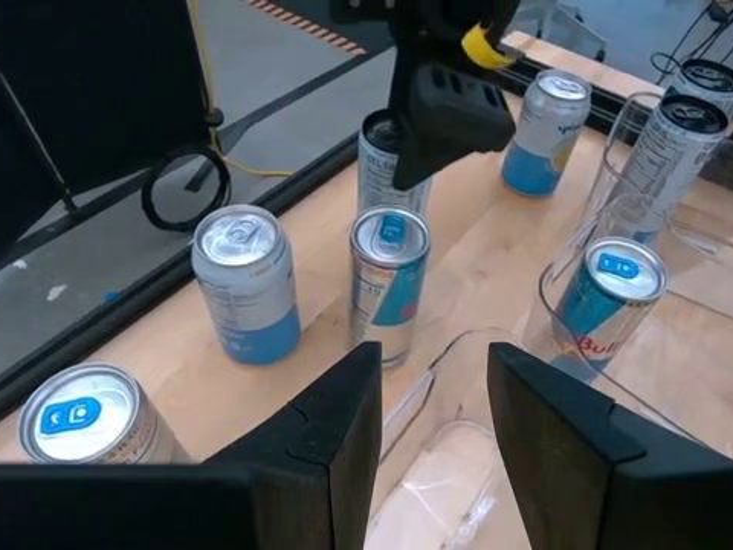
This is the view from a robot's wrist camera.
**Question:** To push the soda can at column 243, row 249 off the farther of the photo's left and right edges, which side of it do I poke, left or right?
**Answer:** left

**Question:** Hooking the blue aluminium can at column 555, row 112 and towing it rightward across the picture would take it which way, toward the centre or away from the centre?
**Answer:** away from the centre

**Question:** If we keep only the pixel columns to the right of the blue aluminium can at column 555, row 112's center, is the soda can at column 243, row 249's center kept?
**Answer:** no

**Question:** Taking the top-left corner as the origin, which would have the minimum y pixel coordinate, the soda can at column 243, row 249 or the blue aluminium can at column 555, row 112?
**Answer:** the blue aluminium can

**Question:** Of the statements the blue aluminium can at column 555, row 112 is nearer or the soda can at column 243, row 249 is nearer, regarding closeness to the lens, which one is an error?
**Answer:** the blue aluminium can is nearer

